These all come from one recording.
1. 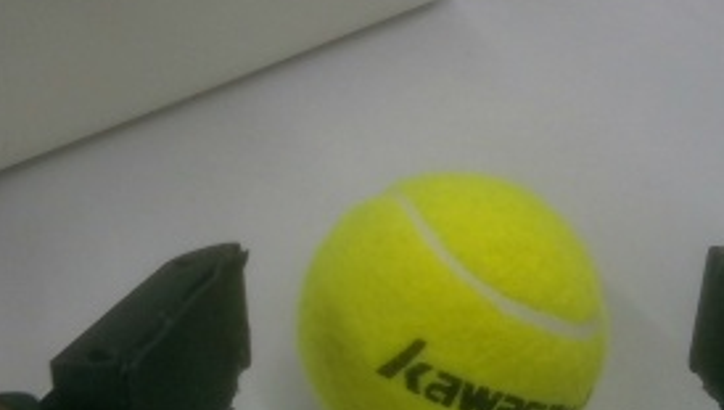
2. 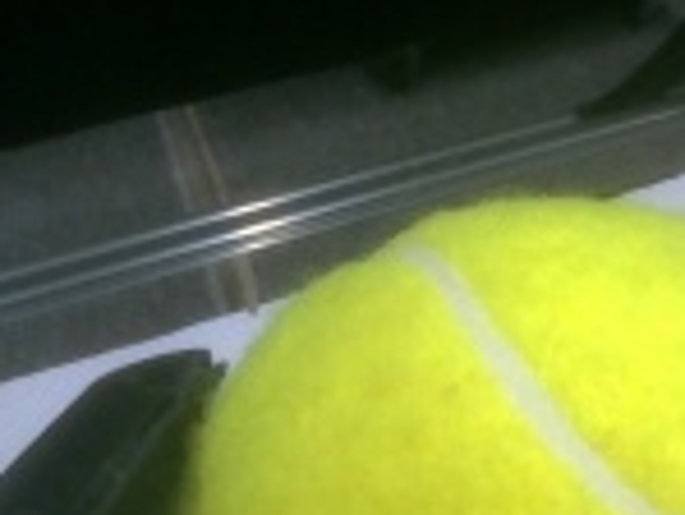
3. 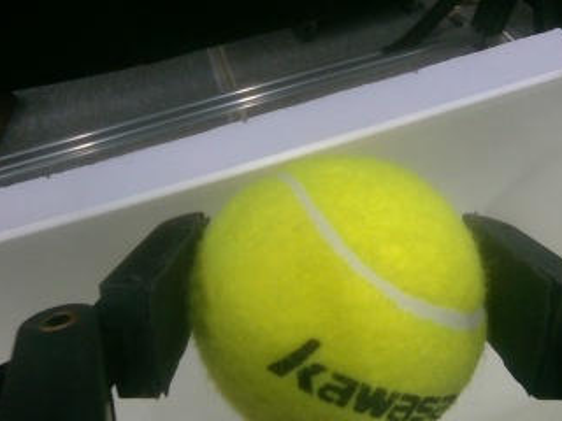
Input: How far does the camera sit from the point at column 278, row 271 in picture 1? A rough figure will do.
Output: 183 millimetres
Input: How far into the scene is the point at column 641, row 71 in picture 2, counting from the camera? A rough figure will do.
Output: 1370 millimetres
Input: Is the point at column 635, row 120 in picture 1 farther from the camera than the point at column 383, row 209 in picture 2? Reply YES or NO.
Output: NO
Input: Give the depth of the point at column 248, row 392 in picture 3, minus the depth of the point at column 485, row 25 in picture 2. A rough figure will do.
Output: -1262 millimetres
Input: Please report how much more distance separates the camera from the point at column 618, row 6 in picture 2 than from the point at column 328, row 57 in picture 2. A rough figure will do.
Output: 306 millimetres
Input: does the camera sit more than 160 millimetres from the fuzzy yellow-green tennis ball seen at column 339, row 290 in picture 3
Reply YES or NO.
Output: NO
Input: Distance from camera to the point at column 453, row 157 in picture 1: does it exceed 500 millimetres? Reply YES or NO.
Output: NO
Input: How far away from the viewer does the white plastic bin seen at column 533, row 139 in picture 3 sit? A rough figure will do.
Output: 147 millimetres
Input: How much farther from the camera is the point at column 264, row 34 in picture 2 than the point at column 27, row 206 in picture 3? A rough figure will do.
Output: 1001 millimetres
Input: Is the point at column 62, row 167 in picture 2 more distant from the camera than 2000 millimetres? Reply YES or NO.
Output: NO
